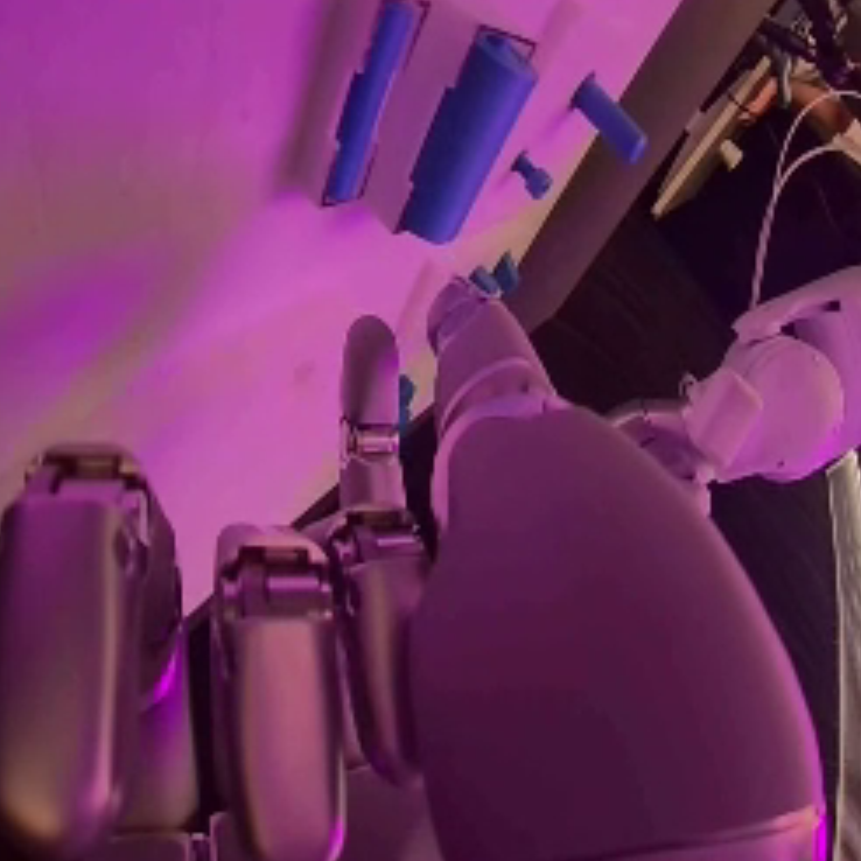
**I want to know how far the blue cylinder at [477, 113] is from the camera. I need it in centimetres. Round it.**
Approximately 12 cm

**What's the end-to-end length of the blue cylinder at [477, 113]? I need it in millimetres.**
Approximately 58 mm

